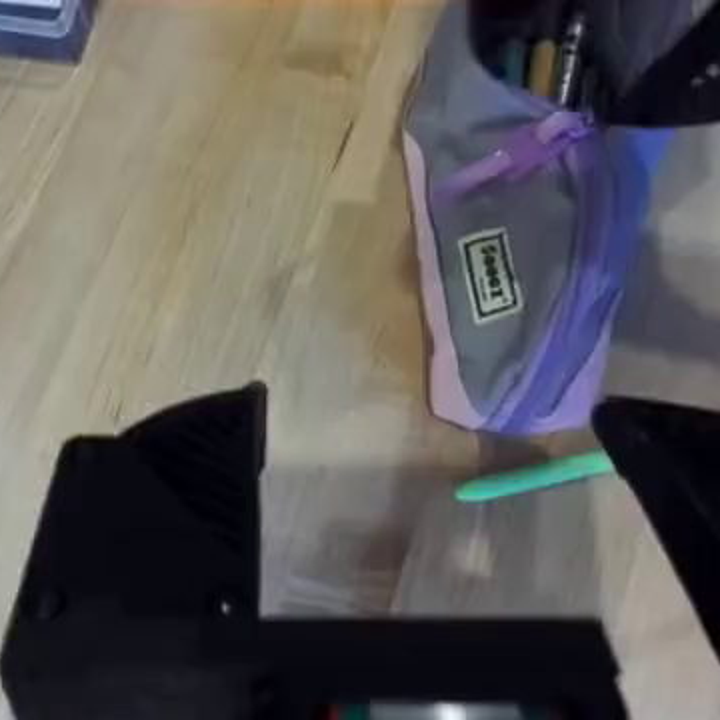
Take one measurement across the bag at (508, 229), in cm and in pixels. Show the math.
Actual size ≈ 13.4 cm
Endpoints: (457, 422), (544, 98)
Apparent size = √((544 − 457)² + (422 − 98)²) = 335 px
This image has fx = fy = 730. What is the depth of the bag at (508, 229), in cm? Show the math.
Depth = focal length × actual size / apparent size = 730 × 13.4 / 335 = 29.2 cm
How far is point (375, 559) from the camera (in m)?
0.321
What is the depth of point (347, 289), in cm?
35.2
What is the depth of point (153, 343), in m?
0.351
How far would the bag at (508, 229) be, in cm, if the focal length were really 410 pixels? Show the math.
Depth = focal length × actual size / apparent size = 410 × 13.4 / 335 = 16.4 cm
